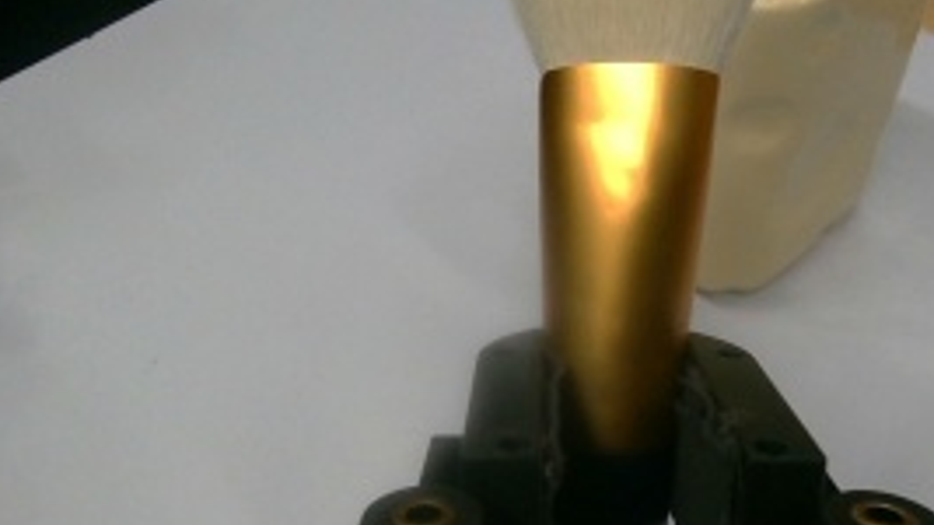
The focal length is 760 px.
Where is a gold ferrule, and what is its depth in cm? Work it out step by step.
Location: (624, 110)
Endpoints: (600, 450), (632, 66)
Size in pixels = √((632 - 600)² + (450 - 66)²) = 385 px
Actual size ≈ 4.4 cm
Depth = focal length · actual size / size in pixels = 760 · 4.4 / 385 = 8.7 cm
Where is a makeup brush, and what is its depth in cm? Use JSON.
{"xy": [631, 8], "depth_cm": 7.8}
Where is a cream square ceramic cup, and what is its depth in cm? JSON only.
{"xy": [809, 78], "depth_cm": 18.6}
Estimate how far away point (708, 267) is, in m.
0.24
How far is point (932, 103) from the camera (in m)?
0.30
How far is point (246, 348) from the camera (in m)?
0.27
